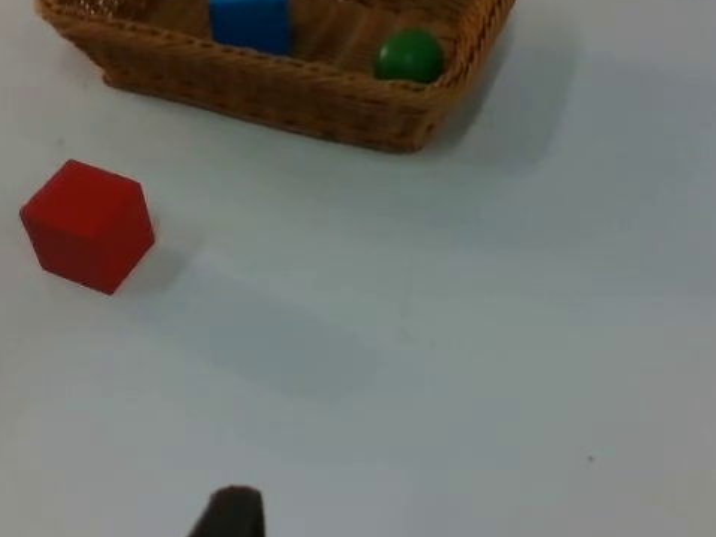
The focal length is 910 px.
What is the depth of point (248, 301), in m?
0.514
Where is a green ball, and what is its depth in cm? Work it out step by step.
Location: (408, 54)
Edge pixels: (378, 51), (446, 59)
Apparent span = √((446 - 378)² + (59 - 51)²) = 68 px
True span ≈ 4.3 cm
Distance = focal length · true span / apparent span = 910 · 4.3 / 68 = 57.5 cm
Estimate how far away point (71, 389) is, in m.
0.481
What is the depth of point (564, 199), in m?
0.555
